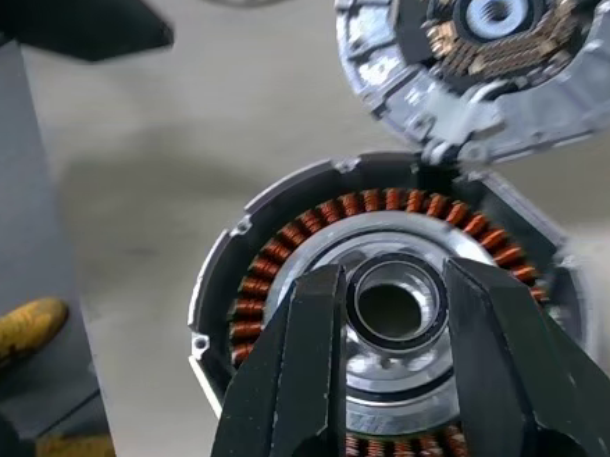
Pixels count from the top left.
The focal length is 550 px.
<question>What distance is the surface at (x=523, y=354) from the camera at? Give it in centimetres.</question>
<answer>6.9 cm</answer>
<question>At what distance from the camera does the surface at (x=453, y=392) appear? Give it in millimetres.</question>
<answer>116 mm</answer>
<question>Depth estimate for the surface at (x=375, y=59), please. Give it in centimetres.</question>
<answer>15.4 cm</answer>
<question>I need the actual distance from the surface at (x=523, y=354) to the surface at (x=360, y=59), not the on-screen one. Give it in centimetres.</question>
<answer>10.8 cm</answer>
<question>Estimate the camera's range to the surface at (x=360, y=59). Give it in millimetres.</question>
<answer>155 mm</answer>
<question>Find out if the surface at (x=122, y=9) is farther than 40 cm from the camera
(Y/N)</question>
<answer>N</answer>
